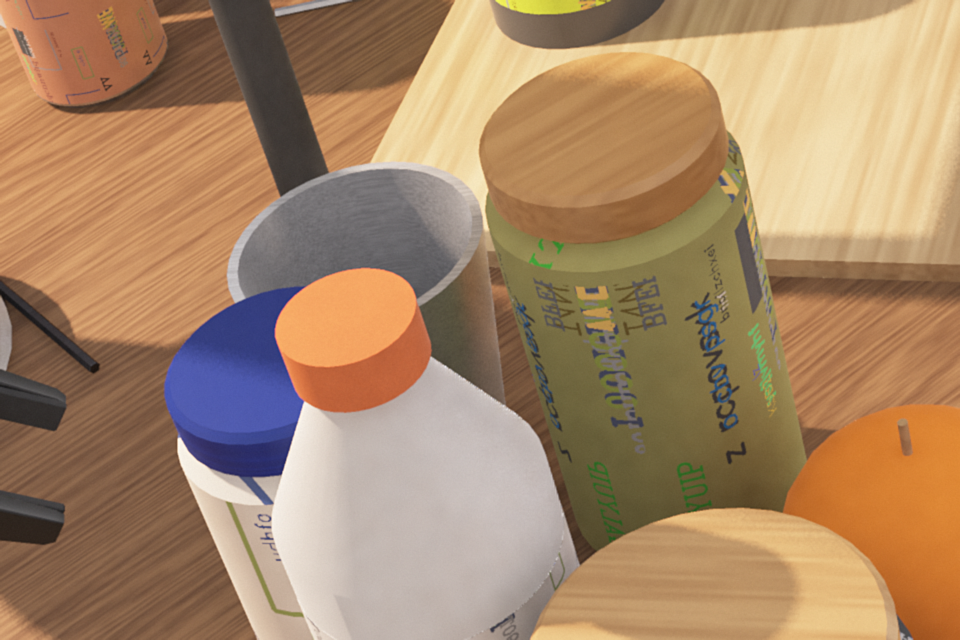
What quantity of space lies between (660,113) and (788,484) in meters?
0.118

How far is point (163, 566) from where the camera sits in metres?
0.724

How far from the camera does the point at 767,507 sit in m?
0.660

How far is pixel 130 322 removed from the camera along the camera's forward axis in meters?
0.814

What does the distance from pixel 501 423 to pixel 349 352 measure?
0.047 metres

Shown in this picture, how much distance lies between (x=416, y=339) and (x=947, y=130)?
0.318 meters

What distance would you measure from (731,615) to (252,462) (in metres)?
0.134

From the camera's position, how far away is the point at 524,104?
2.038 ft

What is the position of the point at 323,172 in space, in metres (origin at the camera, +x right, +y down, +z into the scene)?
(-0.049, -0.046, 0.785)

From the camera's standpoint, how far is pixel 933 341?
2.361 feet

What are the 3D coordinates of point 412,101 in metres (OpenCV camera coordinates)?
(-0.023, -0.075, 0.859)

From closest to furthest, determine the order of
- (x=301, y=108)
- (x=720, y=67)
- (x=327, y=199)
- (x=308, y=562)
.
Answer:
(x=308, y=562) < (x=327, y=199) < (x=301, y=108) < (x=720, y=67)

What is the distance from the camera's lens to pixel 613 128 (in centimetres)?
60.5

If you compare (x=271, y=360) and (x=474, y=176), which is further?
(x=474, y=176)

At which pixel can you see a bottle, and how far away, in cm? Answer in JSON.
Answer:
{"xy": [407, 480], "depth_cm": 51.9}

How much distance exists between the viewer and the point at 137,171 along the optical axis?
878mm

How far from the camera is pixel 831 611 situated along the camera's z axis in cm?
50.4
